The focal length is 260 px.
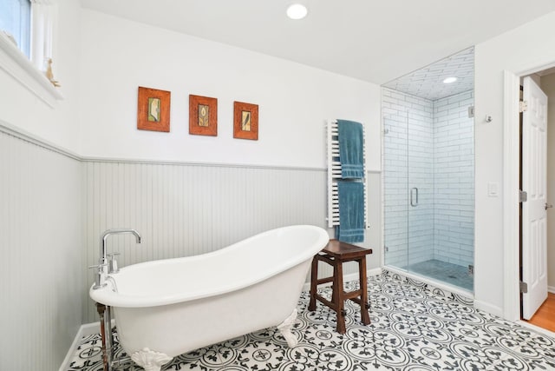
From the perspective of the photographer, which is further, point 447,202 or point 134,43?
point 447,202

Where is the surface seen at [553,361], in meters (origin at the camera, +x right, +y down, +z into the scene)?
(1.76, 1.12, 1.66)

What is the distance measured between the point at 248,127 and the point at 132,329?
183cm

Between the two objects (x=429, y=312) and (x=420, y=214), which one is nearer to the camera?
(x=429, y=312)

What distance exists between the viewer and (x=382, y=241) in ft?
10.9

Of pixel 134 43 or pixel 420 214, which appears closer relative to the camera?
pixel 134 43

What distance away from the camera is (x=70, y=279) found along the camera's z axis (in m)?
1.71

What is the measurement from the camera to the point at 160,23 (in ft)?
6.97

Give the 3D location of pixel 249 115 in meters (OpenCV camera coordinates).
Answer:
(-0.27, -0.68, 2.54)

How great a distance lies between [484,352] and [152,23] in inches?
136

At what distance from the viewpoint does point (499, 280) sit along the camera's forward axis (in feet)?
7.34

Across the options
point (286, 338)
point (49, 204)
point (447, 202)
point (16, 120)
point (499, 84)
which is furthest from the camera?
point (447, 202)

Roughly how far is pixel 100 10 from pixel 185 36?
0.62m

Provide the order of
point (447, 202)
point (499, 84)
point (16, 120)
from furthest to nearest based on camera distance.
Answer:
point (447, 202), point (499, 84), point (16, 120)

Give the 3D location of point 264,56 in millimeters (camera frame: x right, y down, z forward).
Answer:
(-128, -1302, 2639)

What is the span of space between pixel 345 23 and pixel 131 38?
173 centimetres

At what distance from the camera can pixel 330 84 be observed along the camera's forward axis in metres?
3.01

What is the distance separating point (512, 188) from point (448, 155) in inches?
61.3

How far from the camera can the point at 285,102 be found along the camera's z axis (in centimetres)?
275

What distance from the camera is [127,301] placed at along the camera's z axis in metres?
1.21

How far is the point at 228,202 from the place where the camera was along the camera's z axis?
2422 mm

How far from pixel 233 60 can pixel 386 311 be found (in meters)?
2.71

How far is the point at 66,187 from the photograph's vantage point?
1.61 meters
